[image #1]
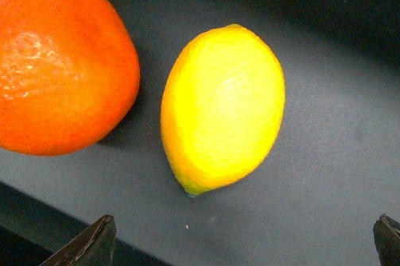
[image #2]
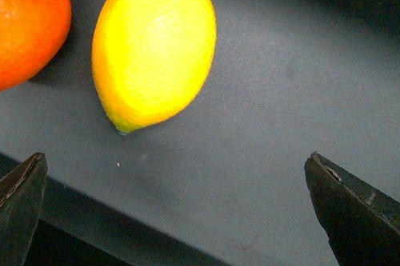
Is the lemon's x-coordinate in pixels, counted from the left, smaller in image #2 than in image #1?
yes

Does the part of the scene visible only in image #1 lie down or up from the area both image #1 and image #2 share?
up

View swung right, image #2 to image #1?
no

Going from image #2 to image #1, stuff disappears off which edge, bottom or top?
bottom

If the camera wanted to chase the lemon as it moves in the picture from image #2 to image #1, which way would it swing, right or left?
right

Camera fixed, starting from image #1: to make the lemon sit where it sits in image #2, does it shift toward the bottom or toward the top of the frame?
toward the top

